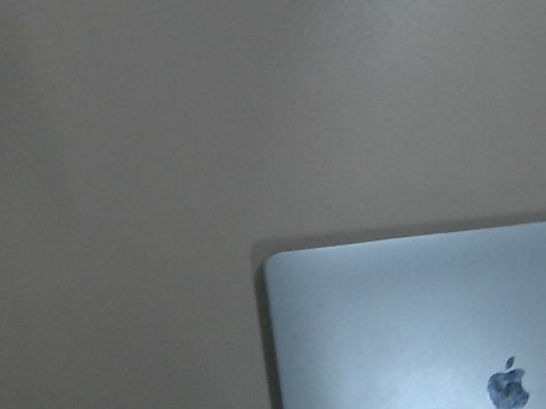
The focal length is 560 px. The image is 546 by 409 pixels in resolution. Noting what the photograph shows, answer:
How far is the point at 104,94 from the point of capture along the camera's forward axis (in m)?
0.37

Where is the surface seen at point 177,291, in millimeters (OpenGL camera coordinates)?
(-63, -57, -369)

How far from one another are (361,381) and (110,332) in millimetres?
169

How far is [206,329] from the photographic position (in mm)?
370

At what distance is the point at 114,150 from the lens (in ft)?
1.21

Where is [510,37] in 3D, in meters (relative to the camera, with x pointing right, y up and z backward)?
(0.175, 0.122, -0.410)

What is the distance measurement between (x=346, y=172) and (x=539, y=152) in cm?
14.7

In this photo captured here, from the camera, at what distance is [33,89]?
0.36 metres

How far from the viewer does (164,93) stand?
37.4 cm

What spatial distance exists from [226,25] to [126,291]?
18.8cm

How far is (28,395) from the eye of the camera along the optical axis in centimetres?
35.4

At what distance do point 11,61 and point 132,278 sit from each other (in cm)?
15.6

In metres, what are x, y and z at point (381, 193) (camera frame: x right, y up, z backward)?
(0.076, 0.008, -0.390)

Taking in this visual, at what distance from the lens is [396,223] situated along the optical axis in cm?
38.8

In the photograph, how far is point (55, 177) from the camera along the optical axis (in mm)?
363

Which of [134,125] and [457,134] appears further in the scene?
[457,134]

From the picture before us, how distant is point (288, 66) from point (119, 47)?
0.11 meters

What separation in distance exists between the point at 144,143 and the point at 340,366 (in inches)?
7.75

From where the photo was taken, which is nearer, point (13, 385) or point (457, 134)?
point (13, 385)

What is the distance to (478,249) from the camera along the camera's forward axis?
15.31 inches

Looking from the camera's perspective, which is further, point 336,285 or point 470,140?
point 470,140
